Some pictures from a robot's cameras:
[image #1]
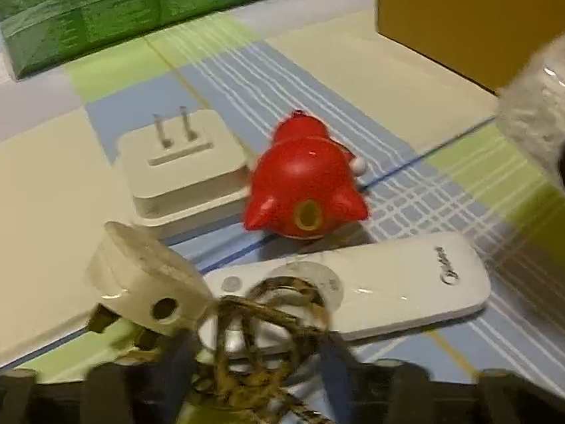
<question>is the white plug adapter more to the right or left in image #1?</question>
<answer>Left</answer>
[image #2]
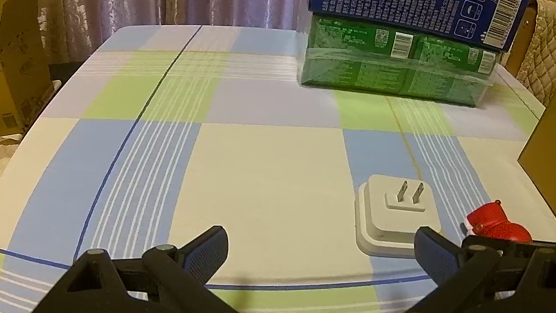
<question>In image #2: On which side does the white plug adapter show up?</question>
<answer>Right</answer>
